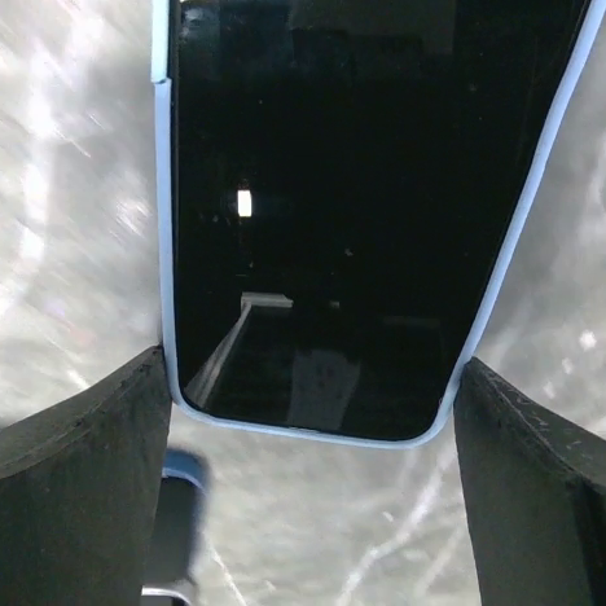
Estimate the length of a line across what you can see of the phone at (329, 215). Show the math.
Physical span ≈ 8.0 cm
Edge pixels: (159, 215), (527, 215)
Span in pixels = 527 - 159 = 368 px
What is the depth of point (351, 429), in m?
0.147
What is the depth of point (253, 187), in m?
0.115
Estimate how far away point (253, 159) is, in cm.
11.2
